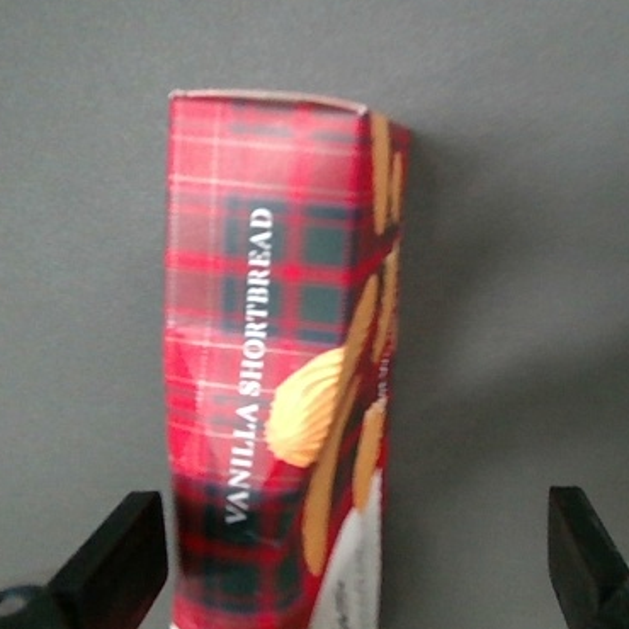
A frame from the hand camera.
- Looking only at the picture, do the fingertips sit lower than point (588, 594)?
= no
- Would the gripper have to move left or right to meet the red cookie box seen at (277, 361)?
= left
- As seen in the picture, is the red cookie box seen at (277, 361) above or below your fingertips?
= above
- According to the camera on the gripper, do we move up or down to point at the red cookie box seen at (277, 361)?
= up
